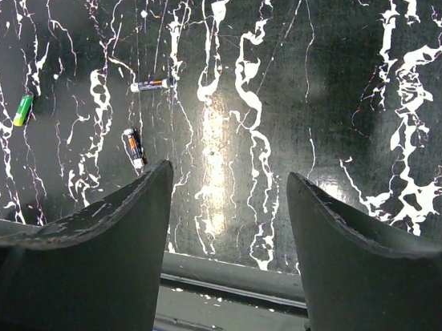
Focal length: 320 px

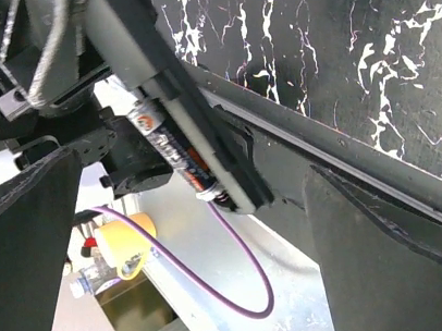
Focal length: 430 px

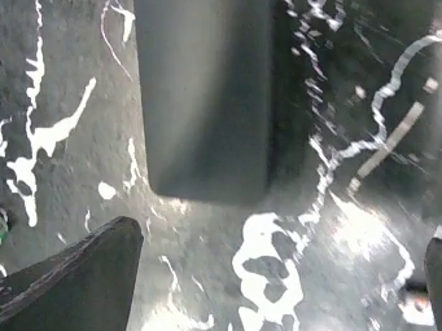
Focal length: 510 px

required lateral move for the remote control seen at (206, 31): Left
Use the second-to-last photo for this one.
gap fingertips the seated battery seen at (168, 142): 14 millimeters
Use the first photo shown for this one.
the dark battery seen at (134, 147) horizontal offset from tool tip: Left 101 millimeters
